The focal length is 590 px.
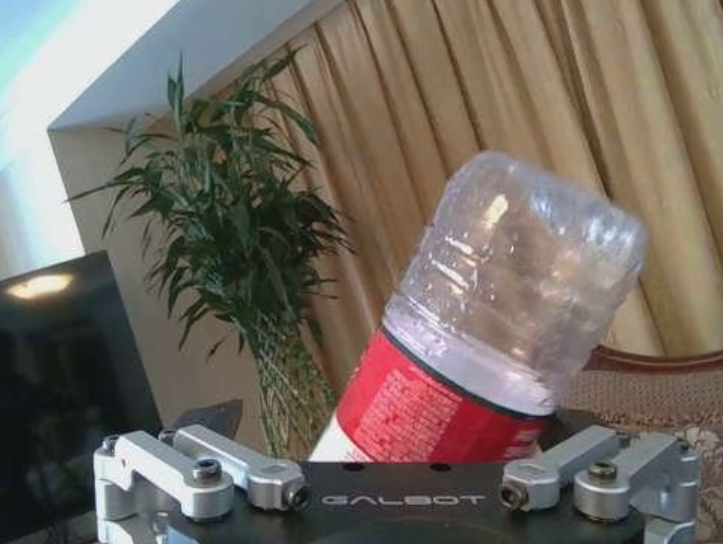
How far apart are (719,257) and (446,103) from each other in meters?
1.121

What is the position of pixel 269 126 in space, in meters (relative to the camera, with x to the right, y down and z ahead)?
(-0.419, -0.664, 2.689)

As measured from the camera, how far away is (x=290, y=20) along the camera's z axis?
253.8 cm

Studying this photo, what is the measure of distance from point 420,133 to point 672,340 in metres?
1.220

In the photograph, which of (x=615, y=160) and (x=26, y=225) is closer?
(x=615, y=160)

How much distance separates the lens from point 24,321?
2.223 metres

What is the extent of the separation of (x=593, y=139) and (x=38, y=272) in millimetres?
2116

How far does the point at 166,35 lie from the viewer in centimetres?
216.5

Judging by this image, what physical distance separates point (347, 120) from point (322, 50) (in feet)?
1.120

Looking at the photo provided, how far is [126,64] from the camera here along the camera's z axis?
7.427 ft

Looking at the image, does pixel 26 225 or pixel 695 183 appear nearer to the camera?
pixel 695 183

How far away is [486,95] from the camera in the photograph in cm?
226.0

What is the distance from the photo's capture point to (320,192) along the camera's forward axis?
8.945 feet

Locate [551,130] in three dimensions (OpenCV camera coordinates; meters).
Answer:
(0.686, -0.510, 2.140)

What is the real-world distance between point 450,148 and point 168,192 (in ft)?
3.604

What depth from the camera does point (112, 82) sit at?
2352mm

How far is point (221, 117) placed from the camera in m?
2.210

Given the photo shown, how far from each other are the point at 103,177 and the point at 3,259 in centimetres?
77.0

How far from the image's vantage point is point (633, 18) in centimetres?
194.7

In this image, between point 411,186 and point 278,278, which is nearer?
point 278,278

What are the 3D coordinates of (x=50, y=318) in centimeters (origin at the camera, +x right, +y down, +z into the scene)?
(-119.9, 17.7, 225.1)
